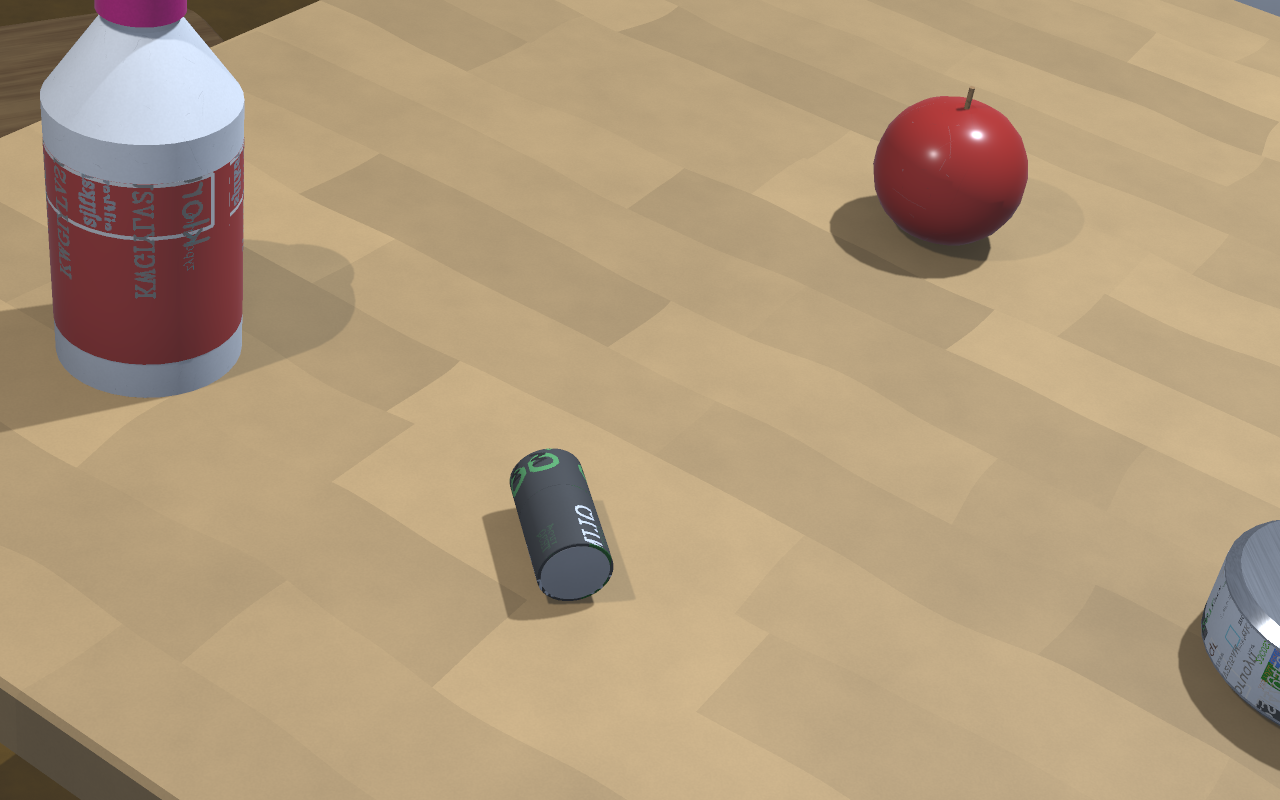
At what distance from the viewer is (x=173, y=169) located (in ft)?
2.084

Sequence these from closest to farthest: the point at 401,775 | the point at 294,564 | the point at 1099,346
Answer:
the point at 401,775 < the point at 294,564 < the point at 1099,346

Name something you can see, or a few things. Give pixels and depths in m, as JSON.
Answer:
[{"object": "battery", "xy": [560, 525], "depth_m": 0.624}]

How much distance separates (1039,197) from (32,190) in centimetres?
45.6

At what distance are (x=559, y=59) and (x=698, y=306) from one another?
21.7cm

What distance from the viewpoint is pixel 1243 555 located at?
2.112 ft

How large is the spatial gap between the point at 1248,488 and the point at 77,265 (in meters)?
0.446

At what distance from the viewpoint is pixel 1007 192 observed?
818 mm

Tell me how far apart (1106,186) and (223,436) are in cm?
46.0

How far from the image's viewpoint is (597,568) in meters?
0.625

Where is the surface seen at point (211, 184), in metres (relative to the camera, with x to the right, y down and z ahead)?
(-0.147, -0.074, 0.649)

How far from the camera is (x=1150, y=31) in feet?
3.510

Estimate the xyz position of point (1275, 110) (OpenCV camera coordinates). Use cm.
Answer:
(33.9, -15.4, 100.9)

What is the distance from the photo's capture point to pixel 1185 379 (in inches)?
31.09

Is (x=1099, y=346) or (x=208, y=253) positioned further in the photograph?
(x=1099, y=346)

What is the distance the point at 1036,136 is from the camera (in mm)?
948

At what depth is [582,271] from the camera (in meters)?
0.794

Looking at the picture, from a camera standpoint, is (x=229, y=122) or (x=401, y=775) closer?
(x=401, y=775)
